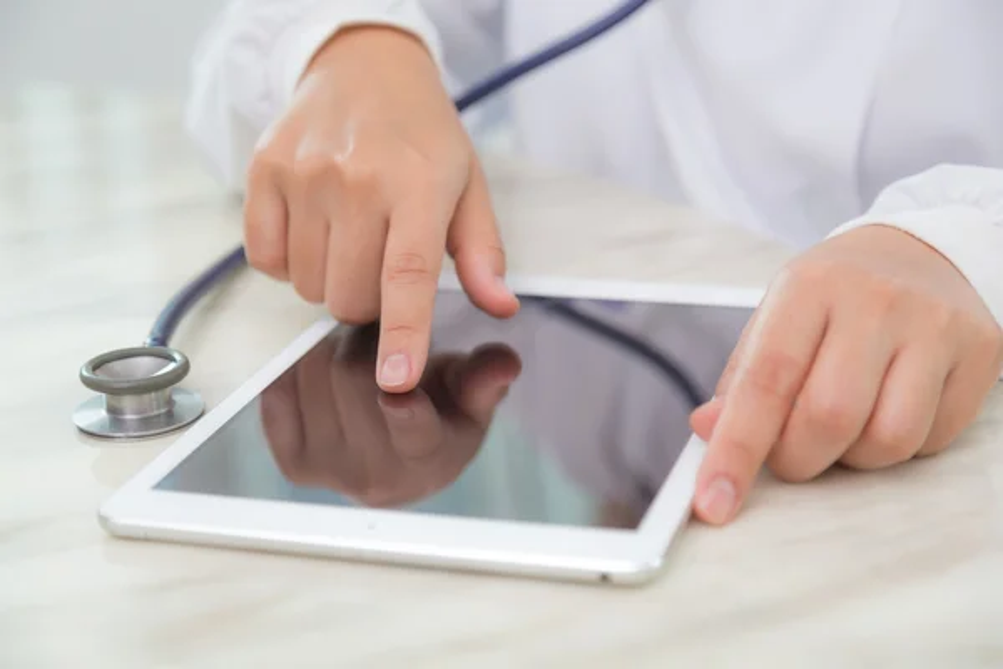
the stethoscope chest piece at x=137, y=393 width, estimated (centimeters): 4.2
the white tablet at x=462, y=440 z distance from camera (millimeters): 614
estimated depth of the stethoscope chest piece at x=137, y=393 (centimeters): 64.0
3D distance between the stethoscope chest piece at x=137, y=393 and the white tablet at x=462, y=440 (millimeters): 117
